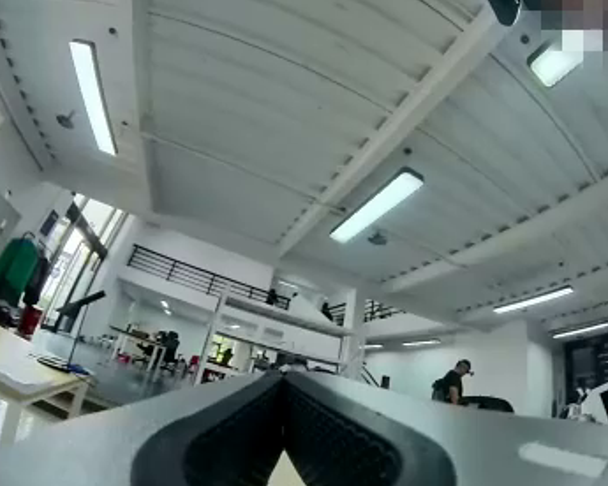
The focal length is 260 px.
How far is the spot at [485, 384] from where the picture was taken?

406.2 centimeters

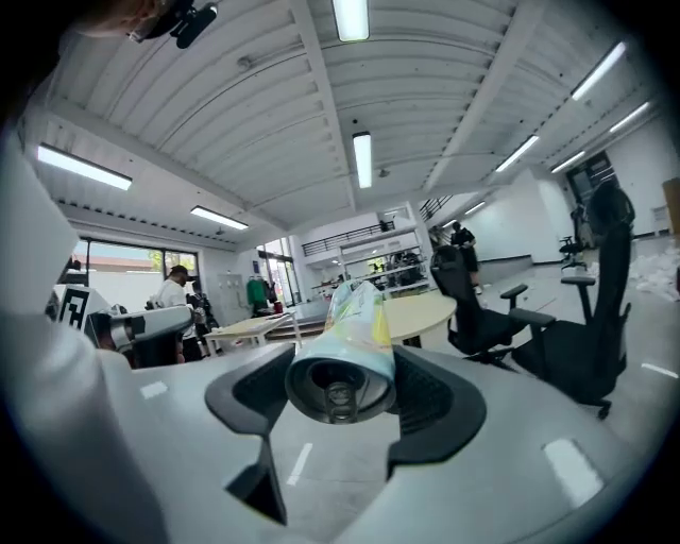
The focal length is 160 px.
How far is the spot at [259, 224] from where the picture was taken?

356.1 centimeters

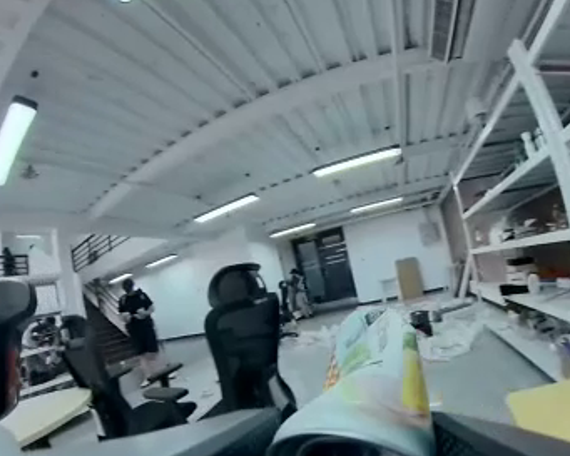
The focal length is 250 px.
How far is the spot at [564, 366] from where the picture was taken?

67.6 centimeters

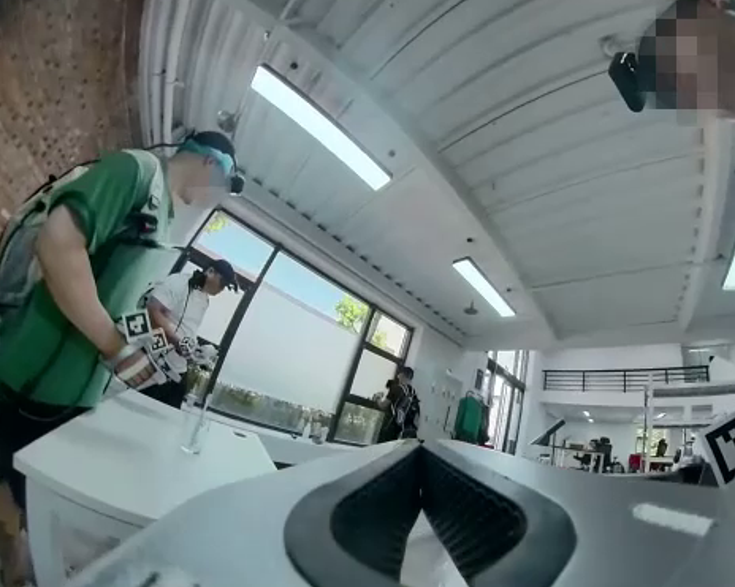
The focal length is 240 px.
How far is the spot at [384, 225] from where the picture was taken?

259.5 centimeters

